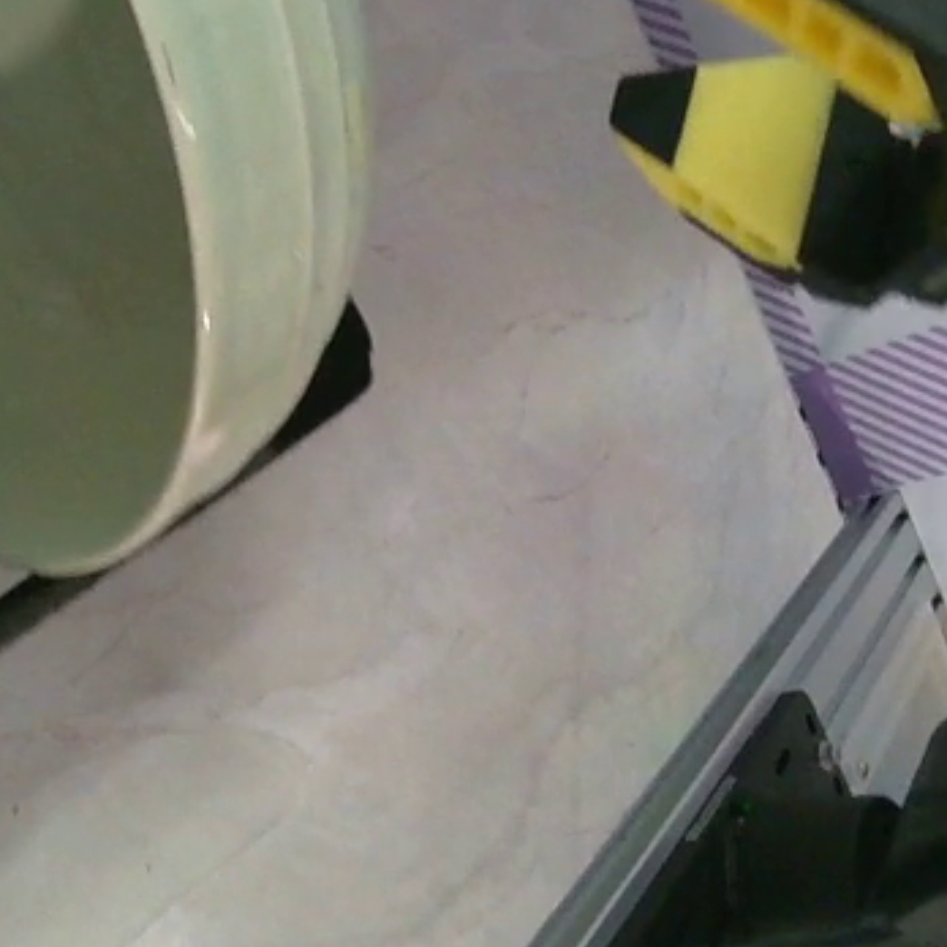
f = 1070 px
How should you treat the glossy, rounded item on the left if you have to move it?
Grip its rim gently and keep it steady

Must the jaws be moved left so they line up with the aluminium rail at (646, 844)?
No.

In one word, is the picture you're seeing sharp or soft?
Soft

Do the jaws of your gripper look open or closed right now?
Can't tell from this view

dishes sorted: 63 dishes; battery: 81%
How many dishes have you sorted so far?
63 dishes

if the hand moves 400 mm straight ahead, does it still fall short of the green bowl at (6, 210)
No.

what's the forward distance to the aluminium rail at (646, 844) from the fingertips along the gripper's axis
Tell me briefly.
Roughly 245 mm ahead of the tips.

